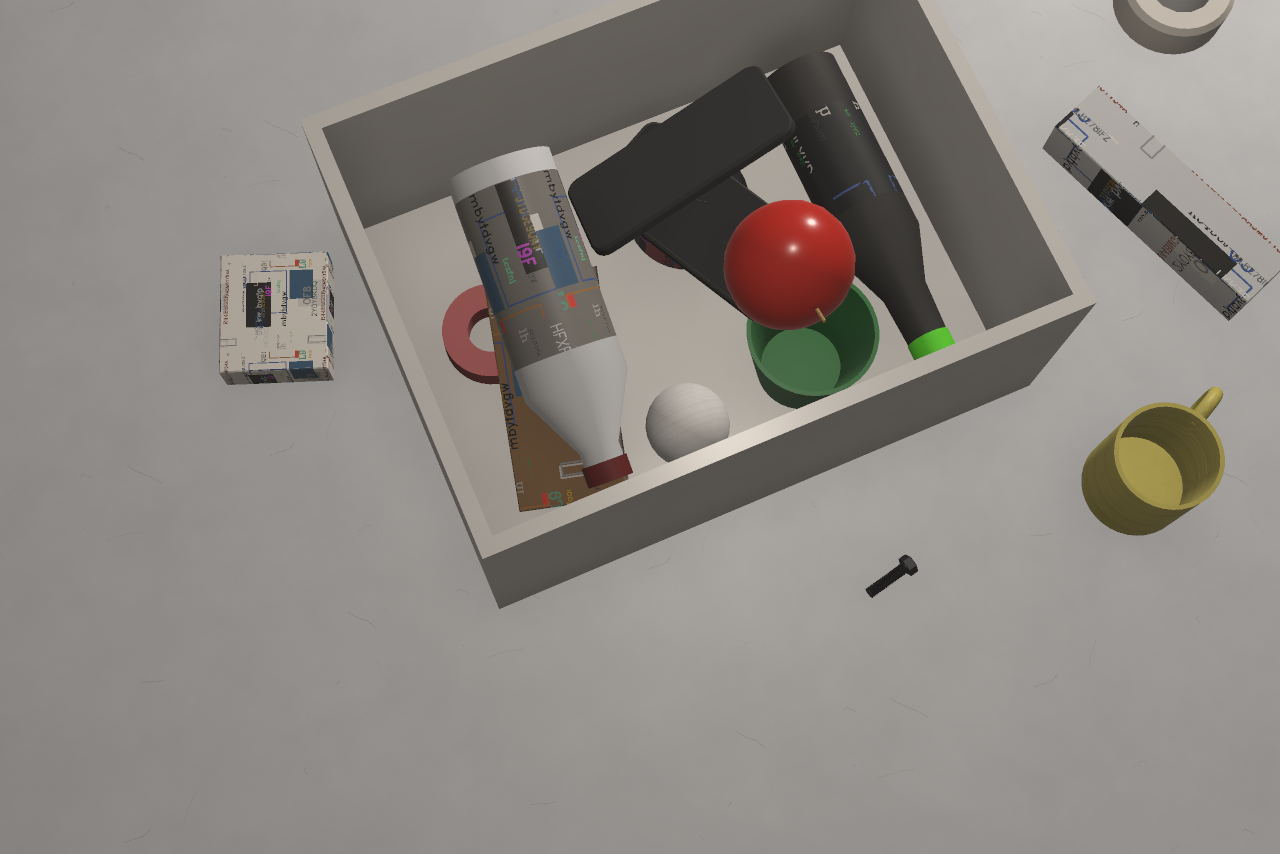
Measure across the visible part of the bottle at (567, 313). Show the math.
True size ≈ 6.6 cm
Opposite edges: (502, 337), (603, 301)
Apparent size = sqrt((603 - 502)^2 + (337 - 301)^2) = 107 px
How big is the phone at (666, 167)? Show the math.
True size ≈ 14.9 cm
Opposite edges: (581, 223), (777, 96)
Apparent size = sqrt((777 - 581)^2 + (223 - 96)^2) = 234 px
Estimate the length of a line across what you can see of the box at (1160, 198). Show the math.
True size ≈ 18.1 cm
Opposite edges: (1069, 114), (1260, 290)
Apparent size = sqrt((1260 - 1069)^2 + (290 - 114)^2) = 260 px
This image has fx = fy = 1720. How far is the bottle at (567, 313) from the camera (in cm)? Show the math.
Depth = focal length * true size / apparent size = 1720 * 6.6 / 107 = 106.1 cm
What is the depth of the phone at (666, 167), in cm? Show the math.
Depth = focal length * true size / apparent size = 1720 * 14.9 / 234 = 109.5 cm
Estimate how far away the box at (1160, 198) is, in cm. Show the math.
Depth = focal length * true size / apparent size = 1720 * 18.1 / 260 = 119.7 cm
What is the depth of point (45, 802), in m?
1.111
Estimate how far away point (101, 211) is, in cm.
122.3
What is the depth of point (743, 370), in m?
1.198
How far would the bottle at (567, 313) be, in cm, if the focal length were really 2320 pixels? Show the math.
Depth = focal length * true size / apparent size = 2320 * 6.6 / 107 = 143.1 cm
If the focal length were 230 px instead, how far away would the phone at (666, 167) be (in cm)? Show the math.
Depth = focal length * true size / apparent size = 230 * 14.9 / 234 = 14.6 cm
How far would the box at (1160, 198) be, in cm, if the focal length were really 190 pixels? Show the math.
Depth = focal length * true size / apparent size = 190 * 18.1 / 260 = 13.2 cm
